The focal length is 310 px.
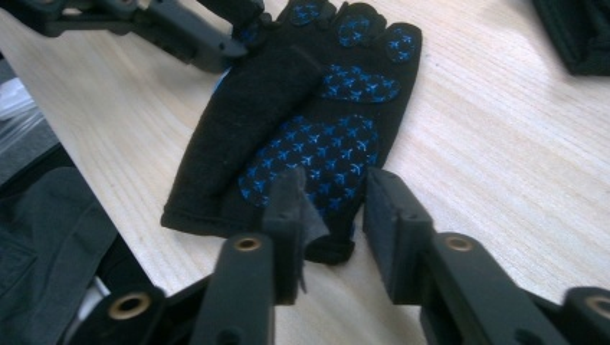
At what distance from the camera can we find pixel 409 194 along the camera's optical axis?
0.256 ft

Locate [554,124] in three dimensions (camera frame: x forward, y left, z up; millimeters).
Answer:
(114, -92, 18)

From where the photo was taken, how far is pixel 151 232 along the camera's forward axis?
125mm

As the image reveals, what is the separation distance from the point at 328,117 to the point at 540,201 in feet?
0.258

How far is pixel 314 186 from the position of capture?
11.0 centimetres

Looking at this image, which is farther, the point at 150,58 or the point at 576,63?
the point at 150,58

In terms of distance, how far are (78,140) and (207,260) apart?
3.71 inches

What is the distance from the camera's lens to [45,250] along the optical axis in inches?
8.84

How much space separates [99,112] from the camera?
6.08 inches

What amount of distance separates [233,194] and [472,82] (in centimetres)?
10.5

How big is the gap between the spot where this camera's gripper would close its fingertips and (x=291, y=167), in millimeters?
16

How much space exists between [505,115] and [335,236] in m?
0.081

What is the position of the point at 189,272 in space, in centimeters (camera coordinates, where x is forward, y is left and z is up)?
(11.6, 4.3, -3.7)

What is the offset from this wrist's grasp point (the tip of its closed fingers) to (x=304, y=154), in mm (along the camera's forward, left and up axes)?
(3, 9, 13)

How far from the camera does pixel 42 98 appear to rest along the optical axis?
0.544 ft

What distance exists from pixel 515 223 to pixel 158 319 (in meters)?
0.108

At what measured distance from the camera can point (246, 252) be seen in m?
0.065

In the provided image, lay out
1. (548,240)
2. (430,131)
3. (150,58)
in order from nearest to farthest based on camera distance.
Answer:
(548,240) < (430,131) < (150,58)

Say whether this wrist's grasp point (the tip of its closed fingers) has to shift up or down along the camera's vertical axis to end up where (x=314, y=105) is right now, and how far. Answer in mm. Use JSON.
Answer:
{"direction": "up", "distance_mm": 33}

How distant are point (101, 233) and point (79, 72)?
0.372 feet

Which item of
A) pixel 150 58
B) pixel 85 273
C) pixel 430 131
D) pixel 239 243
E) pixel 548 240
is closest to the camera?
pixel 239 243

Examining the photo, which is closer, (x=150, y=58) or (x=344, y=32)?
(x=344, y=32)

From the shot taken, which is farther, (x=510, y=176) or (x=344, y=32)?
(x=344, y=32)

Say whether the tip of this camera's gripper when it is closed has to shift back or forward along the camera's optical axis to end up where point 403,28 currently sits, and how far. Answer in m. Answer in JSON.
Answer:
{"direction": "forward", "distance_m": 0.021}

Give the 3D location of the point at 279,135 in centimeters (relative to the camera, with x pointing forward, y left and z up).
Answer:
(12.0, 0.9, 1.4)

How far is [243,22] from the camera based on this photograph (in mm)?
146

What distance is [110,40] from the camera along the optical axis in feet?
0.571
